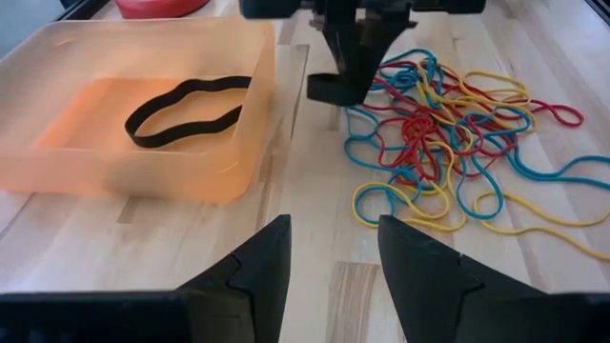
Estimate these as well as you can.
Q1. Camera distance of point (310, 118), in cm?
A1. It's about 30.6 cm away.

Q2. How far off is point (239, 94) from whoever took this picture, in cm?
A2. It's about 33.5 cm away.

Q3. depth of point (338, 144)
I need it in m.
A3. Maybe 0.283 m.

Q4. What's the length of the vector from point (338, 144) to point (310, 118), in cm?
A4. Somewhere around 4.5 cm.

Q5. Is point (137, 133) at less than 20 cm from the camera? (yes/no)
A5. No.

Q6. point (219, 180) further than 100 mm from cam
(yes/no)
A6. Yes.

